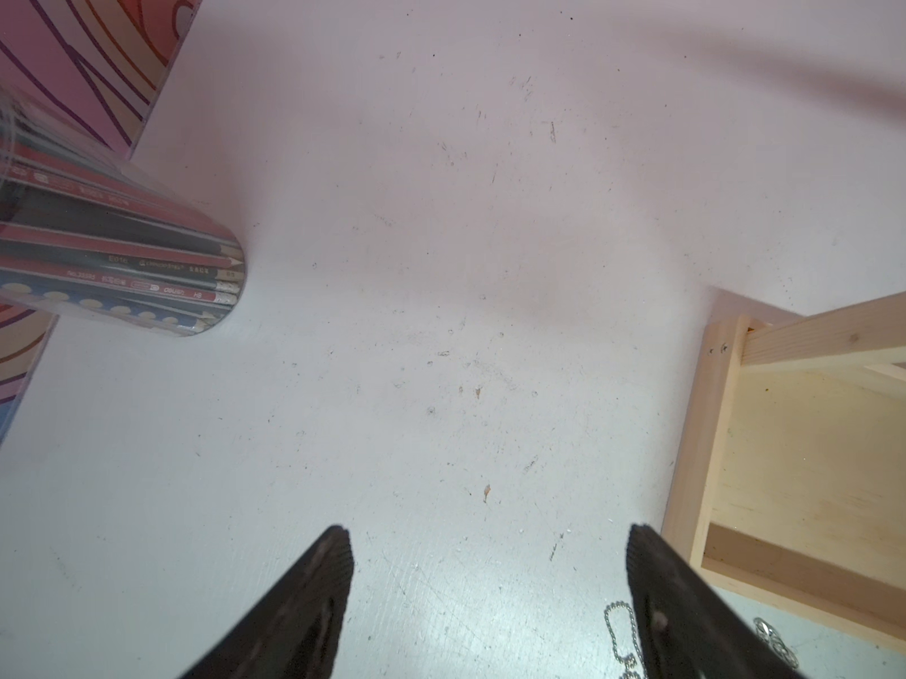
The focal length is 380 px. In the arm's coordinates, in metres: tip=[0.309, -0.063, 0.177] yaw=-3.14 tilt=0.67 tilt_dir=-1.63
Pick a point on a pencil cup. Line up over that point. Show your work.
Pencil cup: pixel (67, 236)
Where the gripper would land: (474, 466)
Error right in the picture ≈ -0.181 m
Error up in the picture ≈ 0.104 m
Picture right, in the arm's axes = (cos(yaw), sin(yaw)) = (cos(-3.14), sin(-3.14)) = (-1.000, -0.002)
Picture up, in the arm's axes = (-sin(yaw), cos(yaw)) = (0.002, -1.000)
Move = error right × picture right + error up × picture up = -0.181 × (-1.000, -0.002) + 0.104 × (0.002, -1.000) = (0.181, -0.104) m
Target = tip + move = (0.309, -0.063) + (0.181, -0.104) = (0.490, -0.167) m
Length of the move = √(0.181² + (-0.104)²) = 0.209 m
Already lined up (within 0.02 m)? 0.209 ≥ 0.02, so no
